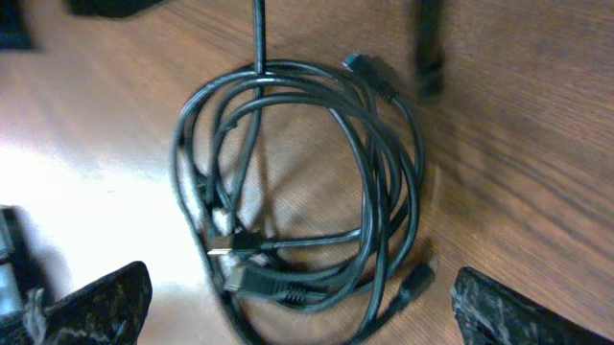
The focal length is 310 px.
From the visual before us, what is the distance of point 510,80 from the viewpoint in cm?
16.9

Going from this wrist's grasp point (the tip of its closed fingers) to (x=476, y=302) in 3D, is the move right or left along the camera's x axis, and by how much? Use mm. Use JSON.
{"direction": "right", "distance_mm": 47}

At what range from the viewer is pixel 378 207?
0.166m

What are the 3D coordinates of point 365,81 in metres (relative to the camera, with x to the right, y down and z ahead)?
(0.040, -0.059, 0.204)

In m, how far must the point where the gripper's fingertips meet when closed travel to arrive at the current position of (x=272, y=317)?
0.127

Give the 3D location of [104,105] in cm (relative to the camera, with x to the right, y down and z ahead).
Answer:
(-23.3, -7.6, 35.9)

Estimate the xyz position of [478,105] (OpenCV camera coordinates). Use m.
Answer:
(0.098, -0.037, 0.174)

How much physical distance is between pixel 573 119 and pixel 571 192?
0.037m

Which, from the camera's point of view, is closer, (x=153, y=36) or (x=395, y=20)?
(x=395, y=20)

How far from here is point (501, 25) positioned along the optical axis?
0.177 metres

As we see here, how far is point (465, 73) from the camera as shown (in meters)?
0.181

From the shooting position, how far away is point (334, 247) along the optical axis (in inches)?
7.68

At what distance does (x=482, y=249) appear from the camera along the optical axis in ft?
0.520

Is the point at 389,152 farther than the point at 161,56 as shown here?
No

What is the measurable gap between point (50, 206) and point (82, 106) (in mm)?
126

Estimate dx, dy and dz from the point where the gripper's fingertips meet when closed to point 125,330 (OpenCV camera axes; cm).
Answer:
(-4.7, 0.7, -1.3)

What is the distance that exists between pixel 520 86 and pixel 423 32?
0.221 feet

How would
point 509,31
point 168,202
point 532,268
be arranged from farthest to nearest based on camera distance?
1. point 168,202
2. point 509,31
3. point 532,268

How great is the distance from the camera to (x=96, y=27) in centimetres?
41.0

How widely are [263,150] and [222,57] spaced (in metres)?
0.108

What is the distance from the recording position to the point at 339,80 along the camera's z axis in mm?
212

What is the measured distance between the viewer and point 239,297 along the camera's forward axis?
0.719 feet

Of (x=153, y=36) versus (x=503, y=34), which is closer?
(x=503, y=34)

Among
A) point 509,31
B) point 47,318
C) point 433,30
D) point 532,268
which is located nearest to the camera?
point 47,318

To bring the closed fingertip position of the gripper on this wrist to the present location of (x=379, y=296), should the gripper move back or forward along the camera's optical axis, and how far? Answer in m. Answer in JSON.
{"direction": "forward", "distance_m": 0.070}

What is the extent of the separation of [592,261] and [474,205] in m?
0.052

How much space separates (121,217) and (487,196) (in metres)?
0.308
